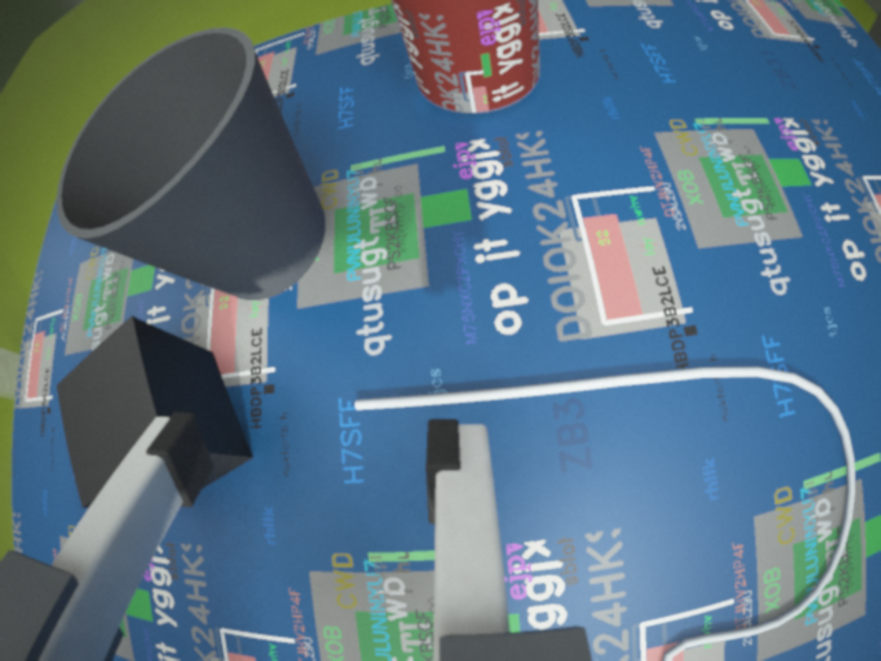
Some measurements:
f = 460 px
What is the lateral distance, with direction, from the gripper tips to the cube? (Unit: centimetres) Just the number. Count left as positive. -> +7.1
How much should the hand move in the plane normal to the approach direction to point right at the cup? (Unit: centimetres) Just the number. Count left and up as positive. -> [+3.2, +6.0]
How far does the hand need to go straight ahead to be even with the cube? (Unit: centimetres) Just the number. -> 2.2
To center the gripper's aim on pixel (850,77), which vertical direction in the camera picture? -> up
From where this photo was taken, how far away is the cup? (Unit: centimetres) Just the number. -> 12.6
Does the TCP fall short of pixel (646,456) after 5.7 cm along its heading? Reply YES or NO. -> NO
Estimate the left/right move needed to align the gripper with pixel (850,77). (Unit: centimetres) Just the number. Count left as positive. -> -30.6
